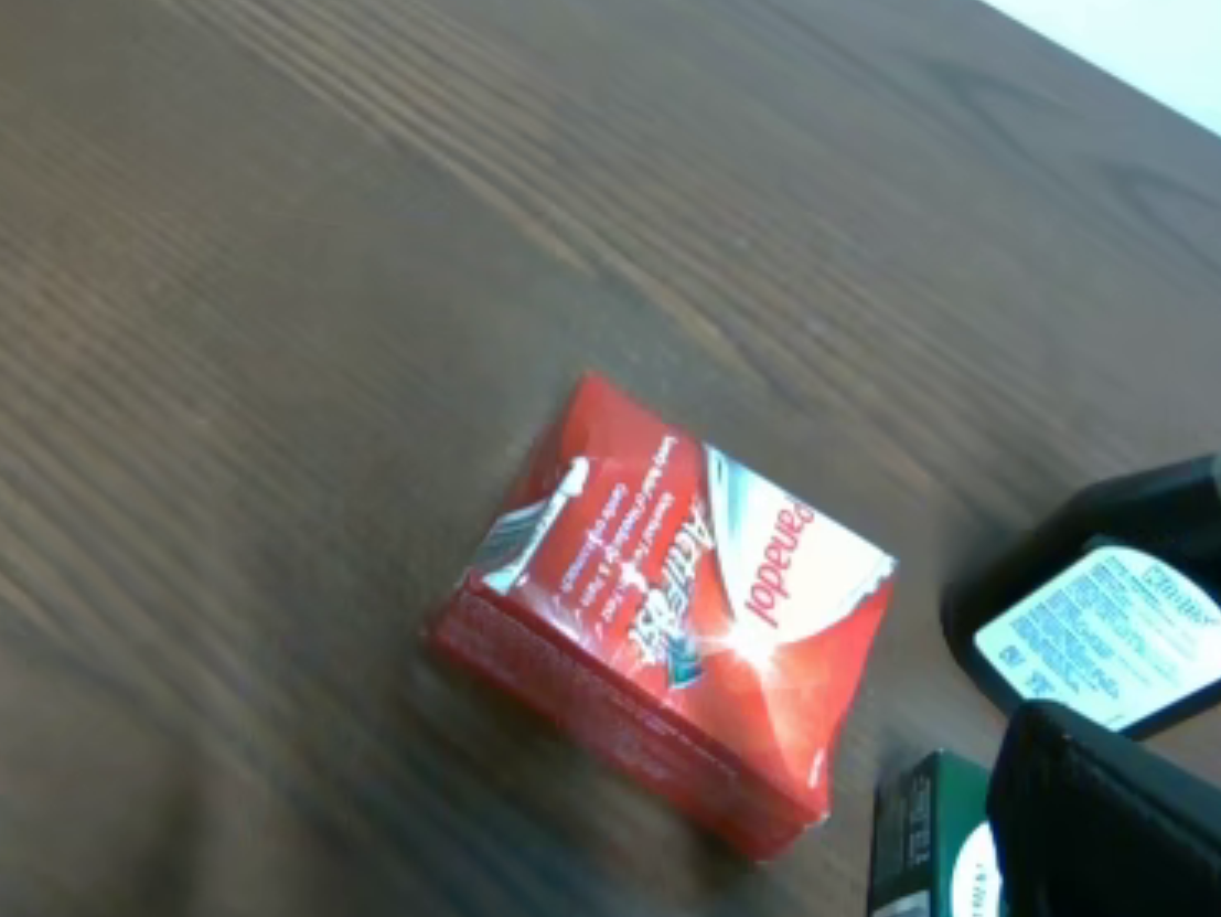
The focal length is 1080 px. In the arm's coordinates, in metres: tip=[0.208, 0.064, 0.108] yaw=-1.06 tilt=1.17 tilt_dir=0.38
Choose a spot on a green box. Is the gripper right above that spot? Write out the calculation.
Green box: at (938, 915)
Going straight down, the gripper lands: below the picture
Gap right in the picture ≈ 0.127 m
Gap up in the picture ≈ 0.018 m
Picture right, in the arm's axes = (cos(yaw), sin(yaw)) = (cos(-1.06), sin(-1.06)) = (0.489, -0.872)
Picture up, in the arm's axes = (-sin(yaw), cos(yaw)) = (0.872, 0.489)
Move = gap right × picture right + gap up × picture up = 0.127 × (0.489, -0.872) + 0.018 × (0.872, 0.489) = (0.078, -0.102) m
New position = tip + move = (0.208, 0.064) + (0.078, -0.102) = (0.286, -0.038) m
Distance to move = √(0.078² + (-0.102)²) = 0.128 m
Lined up (within 0.02 m)? 0.128 ≥ 0.02, so no
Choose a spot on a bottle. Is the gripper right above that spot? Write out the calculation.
Bottle: at (1146, 610)
Going straight down, the gripper lands: below the picture
Gap right in the picture ≈ 0.178 m
Gap up in the picture ≈ 0.077 m
Picture right, in the arm's axes = (cos(yaw), sin(yaw)) = (cos(-1.06), sin(-1.06)) = (0.489, -0.872)
Picture up, in the arm's axes = (-sin(yaw), cos(yaw)) = (0.872, 0.489)
Move = gap right × picture right + gap up × picture up = 0.178 × (0.489, -0.872) + 0.077 × (0.872, 0.489) = (0.154, -0.118) m
New position = tip + move = (0.208, 0.064) + (0.154, -0.118) = (0.362, -0.054) m
Distance to move = √(0.154² + (-0.118)²) = 0.194 m
Lined up (within 0.02 m)? 0.194 ≥ 0.02, so no
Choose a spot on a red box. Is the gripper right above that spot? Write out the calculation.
Red box: at (666, 600)
Going straight down, the gripper lands: below the picture
Gap right in the picture ≈ 0.072 m
Gap up in the picture ≈ 0.072 m
Picture right, in the arm's axes = (cos(yaw), sin(yaw)) = (cos(-1.06), sin(-1.06)) = (0.489, -0.872)
Picture up, in the arm's axes = (-sin(yaw), cos(yaw)) = (0.872, 0.489)
Move = gap right × picture right + gap up × picture up = 0.072 × (0.489, -0.872) + 0.072 × (0.872, 0.489) = (0.098, -0.028) m
New position = tip + move = (0.208, 0.064) + (0.098, -0.028) = (0.306, 0.036) m
Distance to move = √(0.098² + (-0.028)²) = 0.102 m
Lined up (within 0.02 m)? 0.102 ≥ 0.02, so no
